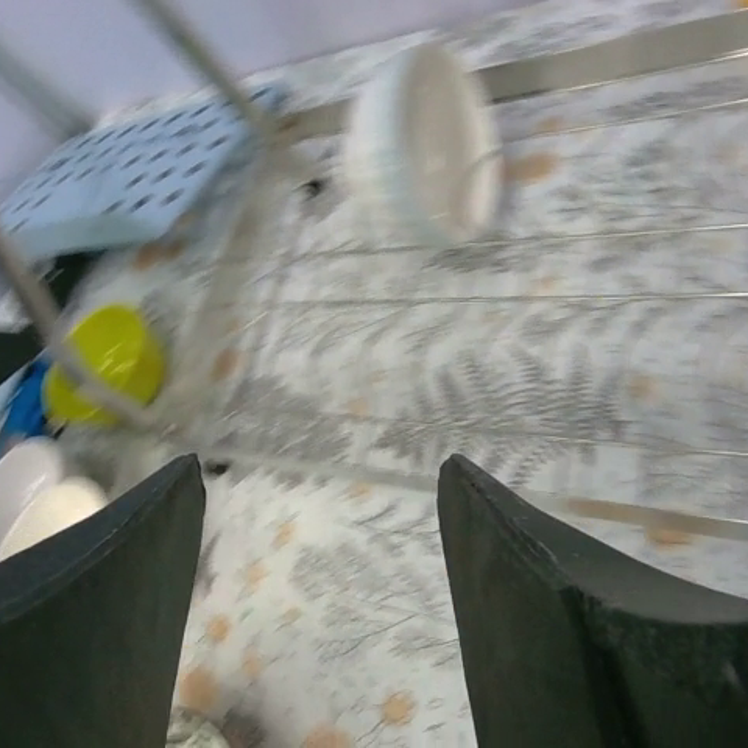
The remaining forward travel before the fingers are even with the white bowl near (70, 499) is 15.1 centimeters.
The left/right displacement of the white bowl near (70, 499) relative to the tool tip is 17.1 centimeters left.
